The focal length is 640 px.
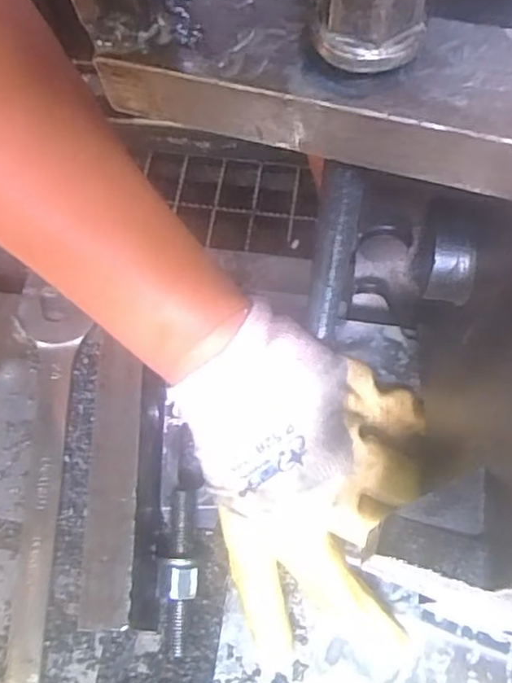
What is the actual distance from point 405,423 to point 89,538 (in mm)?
178

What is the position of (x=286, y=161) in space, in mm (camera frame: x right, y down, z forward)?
(55, -329, 1192)

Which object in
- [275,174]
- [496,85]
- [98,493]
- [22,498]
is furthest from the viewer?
[275,174]

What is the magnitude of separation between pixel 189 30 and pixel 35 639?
320 millimetres

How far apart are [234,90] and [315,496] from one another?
0.178 metres

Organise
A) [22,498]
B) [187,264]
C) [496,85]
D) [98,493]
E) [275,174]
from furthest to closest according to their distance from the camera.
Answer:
[275,174] > [22,498] > [98,493] > [187,264] > [496,85]

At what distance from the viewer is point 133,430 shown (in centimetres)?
35.6

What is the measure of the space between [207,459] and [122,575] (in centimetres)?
7.4

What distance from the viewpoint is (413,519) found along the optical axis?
206 mm

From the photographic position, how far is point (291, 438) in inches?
11.45

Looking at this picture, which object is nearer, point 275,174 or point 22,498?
point 22,498

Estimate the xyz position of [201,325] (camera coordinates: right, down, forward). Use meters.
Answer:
(-0.027, -0.008, 0.310)

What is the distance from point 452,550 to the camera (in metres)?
0.199

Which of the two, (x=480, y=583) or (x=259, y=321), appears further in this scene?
(x=259, y=321)

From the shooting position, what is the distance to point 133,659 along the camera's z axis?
35.2cm

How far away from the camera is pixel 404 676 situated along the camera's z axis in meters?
0.310

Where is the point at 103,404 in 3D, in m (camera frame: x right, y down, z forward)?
(-0.088, 0.037, 0.366)

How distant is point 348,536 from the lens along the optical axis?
313 millimetres

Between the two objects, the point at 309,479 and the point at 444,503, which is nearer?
the point at 444,503

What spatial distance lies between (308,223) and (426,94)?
0.939 meters

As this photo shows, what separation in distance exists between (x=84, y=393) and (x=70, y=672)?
0.169 metres

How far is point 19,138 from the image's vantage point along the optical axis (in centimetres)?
27.2

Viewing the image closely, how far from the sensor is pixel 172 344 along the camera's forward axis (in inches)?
12.35
